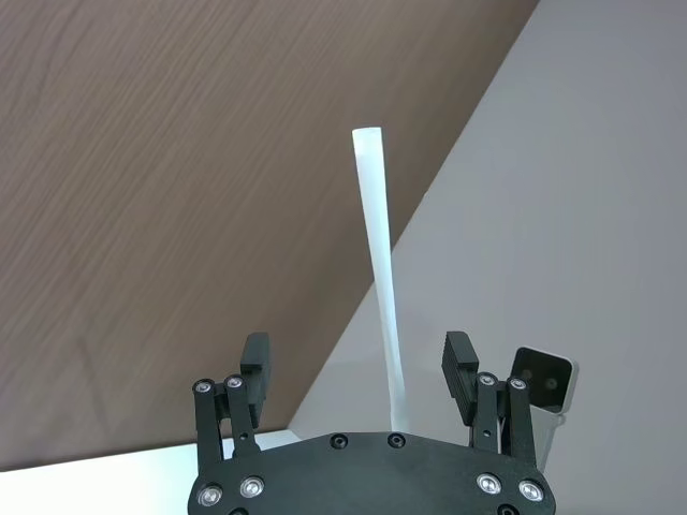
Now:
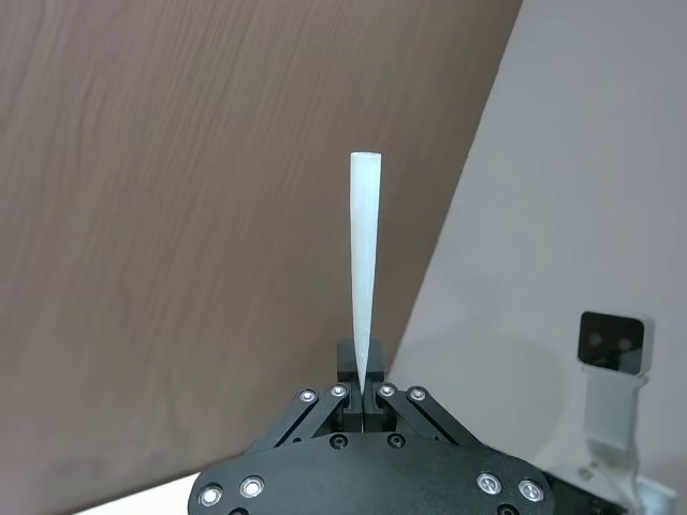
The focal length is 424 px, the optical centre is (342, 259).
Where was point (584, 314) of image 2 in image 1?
[520, 350]
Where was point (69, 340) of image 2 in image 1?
out of view
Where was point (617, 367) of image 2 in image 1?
[541, 404]
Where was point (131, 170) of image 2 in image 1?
[99, 110]
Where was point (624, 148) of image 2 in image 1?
[561, 218]
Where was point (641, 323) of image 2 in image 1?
[570, 364]
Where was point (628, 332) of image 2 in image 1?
[555, 373]
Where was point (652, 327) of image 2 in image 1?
[577, 370]
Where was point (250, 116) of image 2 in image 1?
[235, 93]
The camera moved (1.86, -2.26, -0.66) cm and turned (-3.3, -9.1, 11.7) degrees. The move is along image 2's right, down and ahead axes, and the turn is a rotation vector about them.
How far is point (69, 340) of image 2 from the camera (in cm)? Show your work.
Same point in image 1: out of view, so can't triangulate
Depth ≈ 33.5 cm
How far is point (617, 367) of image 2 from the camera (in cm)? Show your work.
Same point in image 1: (541, 404)
Lens distortion: small
Corrected for the turn = (541, 404) rotated by (3.3, 9.1, -11.7) degrees = (652, 336)
Disparity in x = 652 - 617 = 35 px
Pixels from centre = 652 - 342 = 310 px
Depth = (focal length × move right - pixels from centre × move ahead) / disparity = (424 × 1.86 - 310 × (-0.66)) / 35 = (788.64 - (-204.6)) / 35 = 993.24 / 35 = 28.4 cm
